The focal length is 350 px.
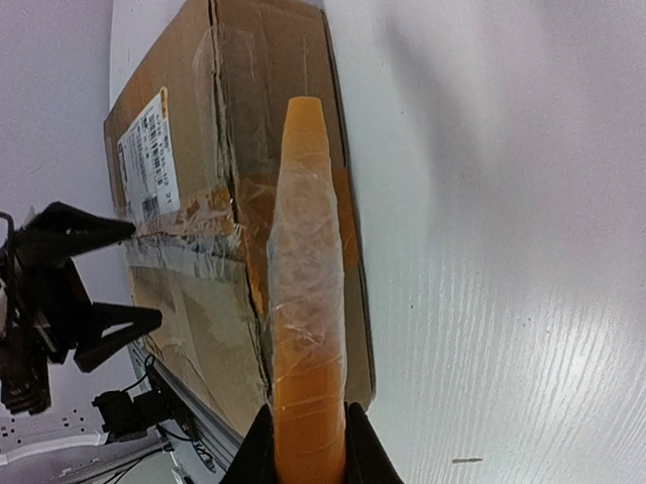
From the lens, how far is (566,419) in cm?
11.9

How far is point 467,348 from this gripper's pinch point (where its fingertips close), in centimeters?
9.8

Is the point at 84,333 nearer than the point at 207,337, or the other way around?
the point at 207,337

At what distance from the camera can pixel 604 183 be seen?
0.098 m

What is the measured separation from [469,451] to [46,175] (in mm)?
731

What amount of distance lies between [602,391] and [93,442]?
24.84 inches

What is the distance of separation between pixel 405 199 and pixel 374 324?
7.6 centimetres

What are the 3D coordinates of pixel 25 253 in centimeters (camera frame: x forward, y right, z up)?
(17.0, -18.7, -0.7)

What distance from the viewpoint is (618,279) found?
0.325 ft

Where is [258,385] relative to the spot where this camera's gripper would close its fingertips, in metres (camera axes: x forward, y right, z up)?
(0.064, -0.027, -0.017)

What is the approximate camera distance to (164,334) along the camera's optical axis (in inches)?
10.50

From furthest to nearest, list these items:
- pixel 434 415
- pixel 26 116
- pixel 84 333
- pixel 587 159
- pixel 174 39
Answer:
pixel 26 116 → pixel 84 333 → pixel 434 415 → pixel 174 39 → pixel 587 159

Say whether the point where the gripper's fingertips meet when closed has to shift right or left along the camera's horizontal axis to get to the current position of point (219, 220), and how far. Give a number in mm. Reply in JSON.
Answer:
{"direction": "left", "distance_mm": 41}

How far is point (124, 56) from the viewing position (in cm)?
46.0

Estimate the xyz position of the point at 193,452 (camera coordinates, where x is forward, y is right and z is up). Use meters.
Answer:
(0.582, -0.246, -0.422)

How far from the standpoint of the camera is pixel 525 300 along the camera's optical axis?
13.1cm

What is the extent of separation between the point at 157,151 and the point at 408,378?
0.201 metres

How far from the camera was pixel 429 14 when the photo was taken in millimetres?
131

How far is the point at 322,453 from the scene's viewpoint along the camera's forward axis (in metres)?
0.064

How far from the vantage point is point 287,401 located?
6.8 cm

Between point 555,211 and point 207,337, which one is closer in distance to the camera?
point 555,211

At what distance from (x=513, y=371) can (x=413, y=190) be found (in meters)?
0.101

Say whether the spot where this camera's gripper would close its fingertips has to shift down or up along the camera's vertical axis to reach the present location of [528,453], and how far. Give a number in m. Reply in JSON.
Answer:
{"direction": "down", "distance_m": 0.058}

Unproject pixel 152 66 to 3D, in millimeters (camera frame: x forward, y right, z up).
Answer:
(182, -102, 111)

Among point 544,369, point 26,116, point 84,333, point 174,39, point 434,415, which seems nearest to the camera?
point 544,369

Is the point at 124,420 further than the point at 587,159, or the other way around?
the point at 124,420

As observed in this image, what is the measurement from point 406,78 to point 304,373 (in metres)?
0.140
